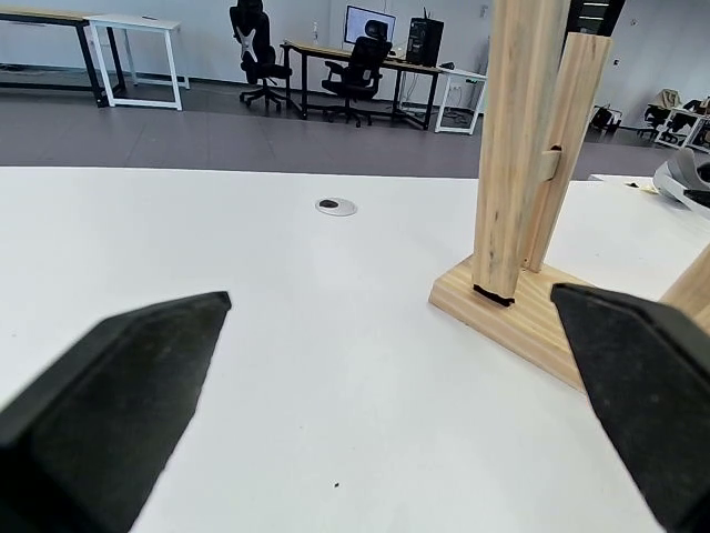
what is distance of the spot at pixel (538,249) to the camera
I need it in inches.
~13.2in
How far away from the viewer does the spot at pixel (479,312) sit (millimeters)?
~293mm
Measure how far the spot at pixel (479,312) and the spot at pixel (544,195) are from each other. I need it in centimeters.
~12.3cm
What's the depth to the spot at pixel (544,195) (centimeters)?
~30.7cm
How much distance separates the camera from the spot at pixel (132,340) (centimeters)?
~6.0cm
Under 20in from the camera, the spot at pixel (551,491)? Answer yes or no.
yes
